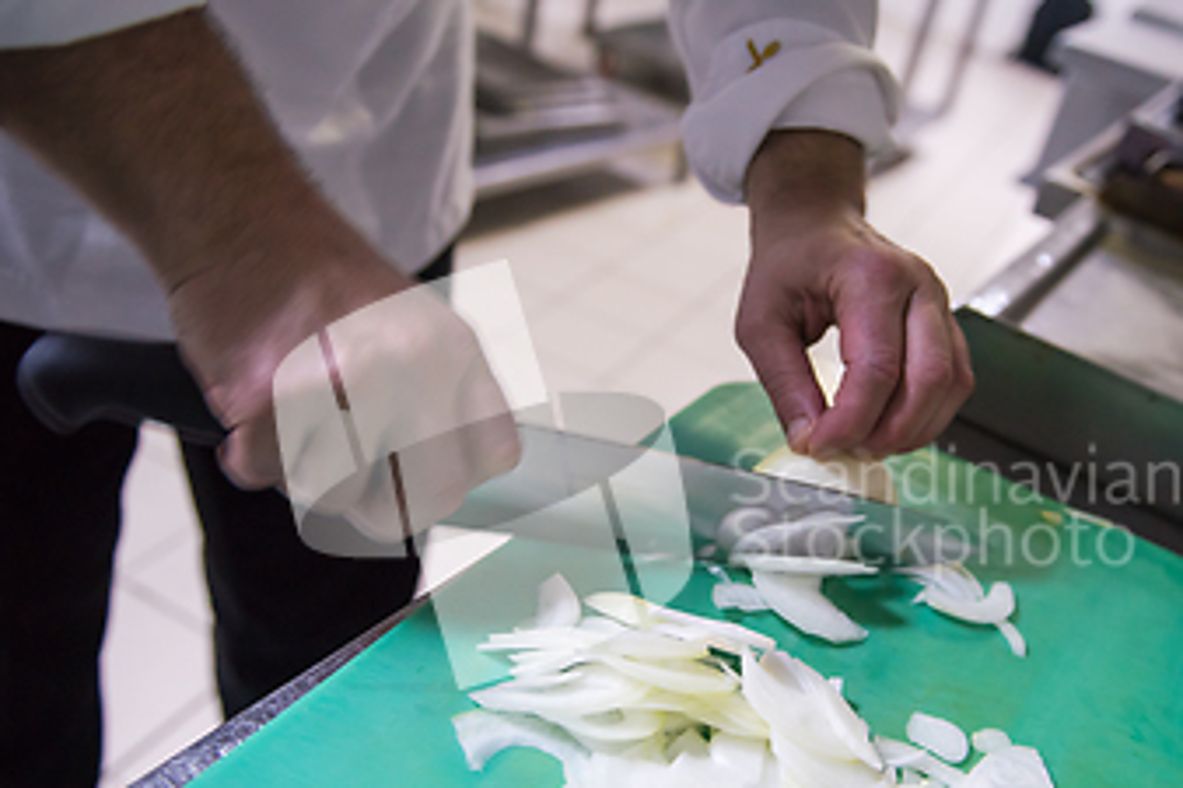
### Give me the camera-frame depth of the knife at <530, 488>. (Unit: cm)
The distance from the camera to the knife at <530, 488> is 42.0 cm.

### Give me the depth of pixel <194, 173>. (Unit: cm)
The distance from the camera to pixel <194, 173> is 30.1 cm.

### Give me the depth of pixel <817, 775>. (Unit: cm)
The distance from the camera to pixel <817, 775> is 35.4 cm.

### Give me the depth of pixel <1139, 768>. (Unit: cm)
The distance from the camera to pixel <1139, 768> is 40.4 cm.

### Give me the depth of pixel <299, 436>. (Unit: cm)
The distance from the camera to pixel <299, 436> is 29.8 cm.

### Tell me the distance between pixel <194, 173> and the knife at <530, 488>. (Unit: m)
The knife at <530, 488> lies at a distance from pixel <194, 173> of about 0.158 m.

